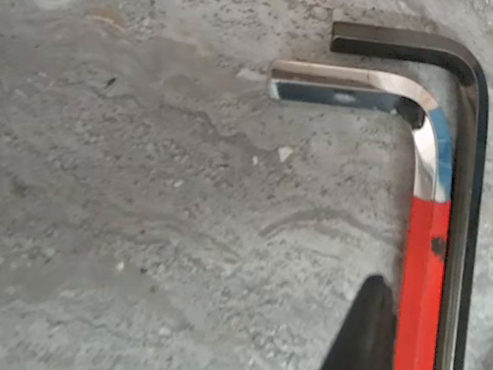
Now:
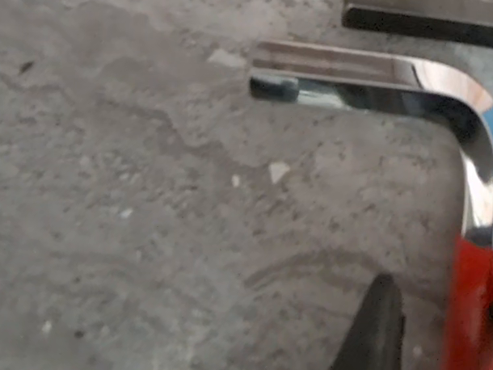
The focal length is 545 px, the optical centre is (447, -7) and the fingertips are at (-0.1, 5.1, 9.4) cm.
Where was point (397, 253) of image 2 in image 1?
[369, 211]
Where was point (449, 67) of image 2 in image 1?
[405, 78]
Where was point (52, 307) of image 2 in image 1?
[125, 251]
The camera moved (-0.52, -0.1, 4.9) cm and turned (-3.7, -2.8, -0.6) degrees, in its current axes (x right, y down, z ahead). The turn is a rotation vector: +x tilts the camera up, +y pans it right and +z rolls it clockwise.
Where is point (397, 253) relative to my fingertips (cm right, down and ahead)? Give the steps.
Match in image 1: (369, 211)
Lens distortion: small
Without the rotation = (369, 211) rotated by (3.7, 2.8, 0.6) degrees = (395, 169)
Shift in y = 169 - 253 = -84 px
Pixels from centre = 169 - (-7) = 176 px
Depth = (focal length * move down - pixels from centre * move ahead) / shift = (545 * (-0.1) - 176 * 4.9) / (-84) = (-54.5 - 862.4) / (-84) = -916.9 / (-84) = 10.9 cm
Right of the camera ≈ -1.0 cm
Down from the camera ≈ 4.9 cm
Offset = (right, down, depth) - fingertips = (-1.0, 4.9, 10.9) - (-0.1, 5.1, 9.4) = (-0.9, -0.2, 1.5) cm
Between the fingers? maybe
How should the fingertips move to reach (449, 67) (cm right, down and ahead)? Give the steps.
Match in image 1: (405, 78)
Lens distortion: small, but non-square pixels can throw off triangulation
Estimated depth ≈ 10.1 cm
Right of the camera = (x - centre x) * depth / focal length = (449 - 447) * 10.1 / 545 = 0.0 cm
Down from the camera = (y - centre y) * depth / focal length = (67 - (-7)) * 10.1 / 545 = 1.4 cm
Offset = (right, down, depth) - fingertips = (0.0, 1.4, 10.1) - (-0.1, 5.1, 9.4) = (0.1, -3.7, 0.7) cm
Between the fingers? no
